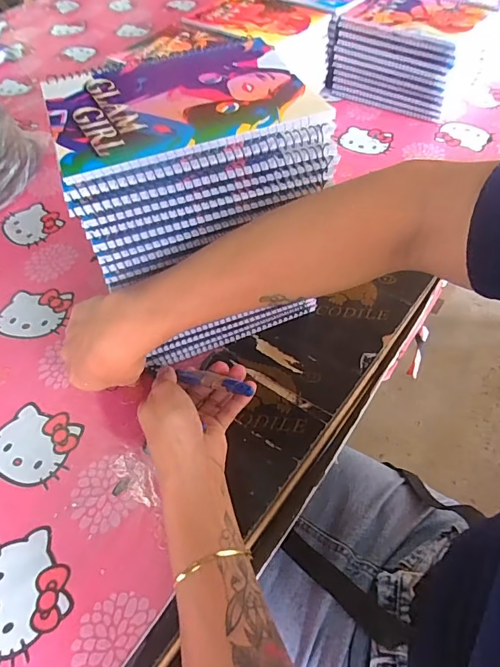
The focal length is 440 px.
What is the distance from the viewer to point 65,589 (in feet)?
1.15

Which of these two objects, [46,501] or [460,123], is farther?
[460,123]

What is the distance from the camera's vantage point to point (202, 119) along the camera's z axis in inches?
12.92

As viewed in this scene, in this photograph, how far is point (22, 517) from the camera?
38.3 centimetres

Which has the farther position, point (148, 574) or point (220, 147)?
point (148, 574)

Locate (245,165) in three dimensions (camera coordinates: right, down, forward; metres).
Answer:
(-0.003, -0.119, 0.314)

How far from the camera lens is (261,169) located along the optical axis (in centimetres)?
31.9

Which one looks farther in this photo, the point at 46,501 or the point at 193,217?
the point at 46,501

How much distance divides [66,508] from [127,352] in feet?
0.54

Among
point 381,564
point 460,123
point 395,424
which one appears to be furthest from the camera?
point 395,424

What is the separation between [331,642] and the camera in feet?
1.43

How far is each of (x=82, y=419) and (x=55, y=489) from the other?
0.07m

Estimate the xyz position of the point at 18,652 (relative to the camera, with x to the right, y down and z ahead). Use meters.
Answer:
(-0.172, 0.236, 0.326)

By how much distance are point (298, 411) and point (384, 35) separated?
2.086 ft

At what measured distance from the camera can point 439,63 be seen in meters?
0.68

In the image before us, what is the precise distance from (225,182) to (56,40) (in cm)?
98.0

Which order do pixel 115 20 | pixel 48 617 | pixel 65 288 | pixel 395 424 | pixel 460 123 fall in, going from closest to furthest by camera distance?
pixel 48 617 < pixel 65 288 < pixel 460 123 < pixel 115 20 < pixel 395 424

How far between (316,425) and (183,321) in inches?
7.19

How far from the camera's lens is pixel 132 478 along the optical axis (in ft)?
1.31

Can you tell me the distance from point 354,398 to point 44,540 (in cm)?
30.8

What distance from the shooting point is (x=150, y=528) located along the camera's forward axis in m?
0.37

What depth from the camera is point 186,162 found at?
30.2 centimetres

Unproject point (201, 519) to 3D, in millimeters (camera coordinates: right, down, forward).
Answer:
(-33, 129, 306)
